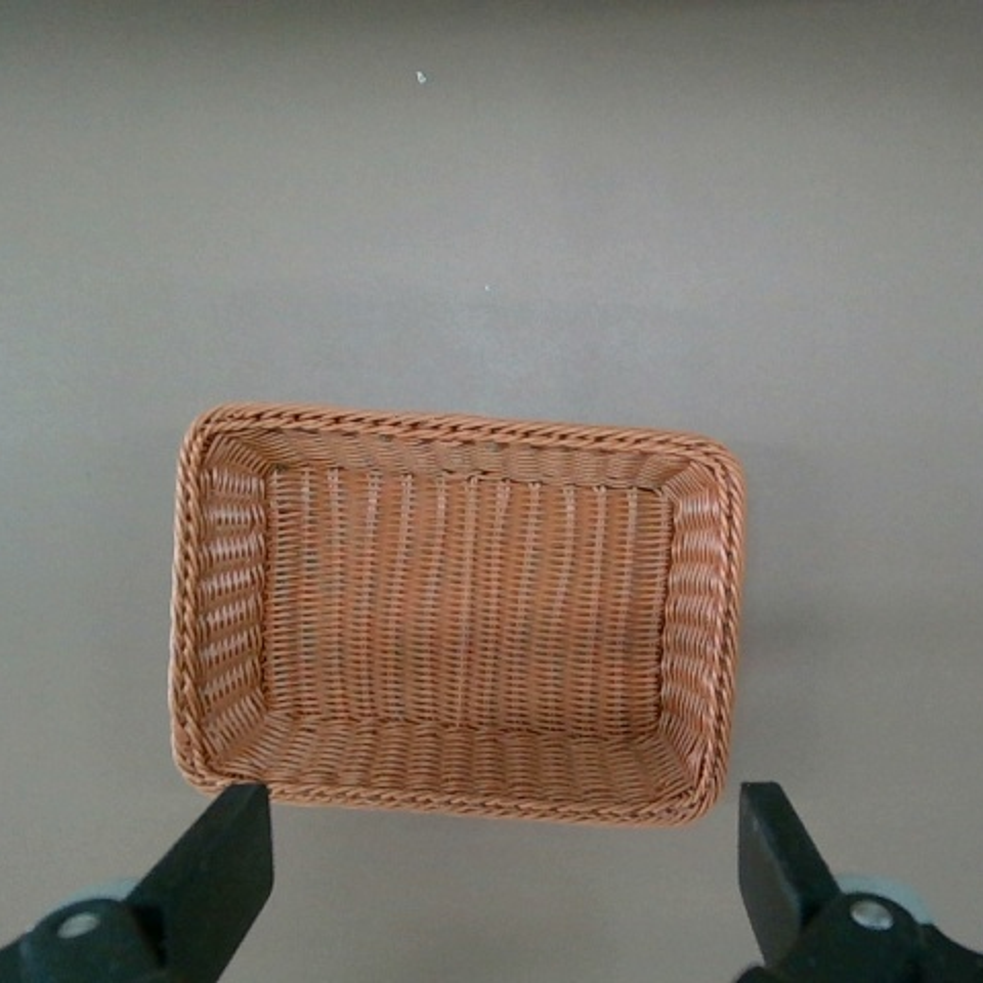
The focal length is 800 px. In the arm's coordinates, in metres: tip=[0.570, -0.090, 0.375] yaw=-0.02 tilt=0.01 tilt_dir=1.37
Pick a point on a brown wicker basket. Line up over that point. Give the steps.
Brown wicker basket: pixel (472, 615)
Where the gripper would land: (542, 550)
Error right in the image ≈ -0.048 m
Error up in the image ≈ -0.043 m
Image right, in the arm's axes = (cos(yaw), sin(yaw)) = (cos(-0.02), sin(-0.02)) = (1.000, -0.020)
Image up, in the arm's axes = (-sin(yaw), cos(yaw)) = (0.020, 1.000)
Move = error right × image right + error up × image up = -0.048 × (1.000, -0.020) + (-0.043) × (0.020, 1.000) = (-0.049, -0.042) m
New position = tip + move = (0.570, -0.090) + (-0.049, -0.042) = (0.521, -0.132) m
Length of the move = √((-0.049)² + (-0.042)²) = 0.065 m
Lined up before moving (within 0.02 m)? 0.065 ≥ 0.02, so no
